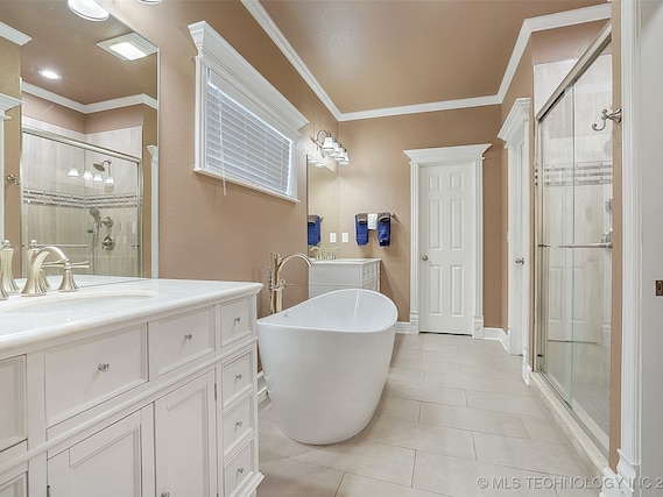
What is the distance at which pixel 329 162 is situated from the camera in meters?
3.94

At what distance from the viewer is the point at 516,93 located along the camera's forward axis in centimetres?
310

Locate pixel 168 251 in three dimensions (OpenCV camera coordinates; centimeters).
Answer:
(-77, 2, 155)

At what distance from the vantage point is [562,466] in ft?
5.40

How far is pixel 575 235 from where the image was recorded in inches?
87.1

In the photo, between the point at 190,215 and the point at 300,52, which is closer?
the point at 190,215

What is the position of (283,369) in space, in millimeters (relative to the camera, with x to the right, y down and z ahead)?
(-245, 613, 1682)

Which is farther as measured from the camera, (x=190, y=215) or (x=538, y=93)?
(x=538, y=93)

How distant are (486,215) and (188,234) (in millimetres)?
3327

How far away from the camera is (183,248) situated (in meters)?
1.63

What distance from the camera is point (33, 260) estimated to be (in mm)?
1017

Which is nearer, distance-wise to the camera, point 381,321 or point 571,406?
point 571,406

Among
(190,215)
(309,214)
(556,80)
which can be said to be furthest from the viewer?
(309,214)

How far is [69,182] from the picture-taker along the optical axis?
116 centimetres

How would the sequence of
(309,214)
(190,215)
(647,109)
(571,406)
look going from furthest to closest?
1. (309,214)
2. (571,406)
3. (190,215)
4. (647,109)

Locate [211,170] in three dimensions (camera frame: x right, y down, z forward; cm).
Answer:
(-65, -42, 179)

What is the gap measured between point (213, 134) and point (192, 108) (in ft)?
0.62

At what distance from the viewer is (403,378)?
8.76ft

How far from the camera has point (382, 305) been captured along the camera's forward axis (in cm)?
263

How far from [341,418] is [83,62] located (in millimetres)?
1925

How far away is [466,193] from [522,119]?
1230 mm

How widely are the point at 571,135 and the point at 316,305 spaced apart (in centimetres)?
207

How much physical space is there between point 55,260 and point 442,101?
13.1 ft
